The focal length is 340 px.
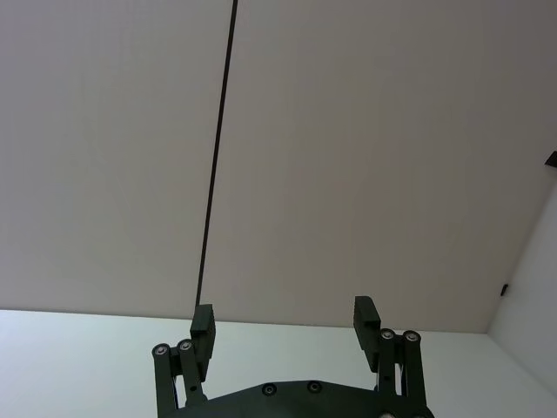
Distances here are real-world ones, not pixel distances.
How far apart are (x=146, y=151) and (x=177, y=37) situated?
0.11 m

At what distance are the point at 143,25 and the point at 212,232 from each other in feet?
0.68

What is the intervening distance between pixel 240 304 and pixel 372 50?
0.31 meters

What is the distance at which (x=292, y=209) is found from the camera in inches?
14.70

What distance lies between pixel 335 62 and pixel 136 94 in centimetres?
18.8

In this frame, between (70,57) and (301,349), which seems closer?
(70,57)

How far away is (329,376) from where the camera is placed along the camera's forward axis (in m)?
0.36

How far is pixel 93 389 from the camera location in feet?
0.97

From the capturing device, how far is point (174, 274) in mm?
384

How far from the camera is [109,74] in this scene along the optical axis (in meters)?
0.30

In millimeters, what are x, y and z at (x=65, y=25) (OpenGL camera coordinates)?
(-179, 156, -288)

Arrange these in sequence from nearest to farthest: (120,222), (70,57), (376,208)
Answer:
1. (70,57)
2. (120,222)
3. (376,208)

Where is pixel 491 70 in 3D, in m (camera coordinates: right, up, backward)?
(0.217, 0.140, -0.344)

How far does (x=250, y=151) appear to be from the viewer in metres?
0.34

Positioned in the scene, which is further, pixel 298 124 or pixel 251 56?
pixel 298 124

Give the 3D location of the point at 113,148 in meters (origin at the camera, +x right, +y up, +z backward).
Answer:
(-0.157, 0.059, -0.328)

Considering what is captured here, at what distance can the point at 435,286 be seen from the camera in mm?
435

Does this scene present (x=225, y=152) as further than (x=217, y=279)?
No

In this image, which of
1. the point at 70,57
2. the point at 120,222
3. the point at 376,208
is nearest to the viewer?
the point at 70,57

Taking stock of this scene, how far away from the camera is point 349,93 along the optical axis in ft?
1.10

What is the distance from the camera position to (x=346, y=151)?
35.7 centimetres

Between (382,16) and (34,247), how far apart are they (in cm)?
41.4

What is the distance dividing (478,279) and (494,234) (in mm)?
65
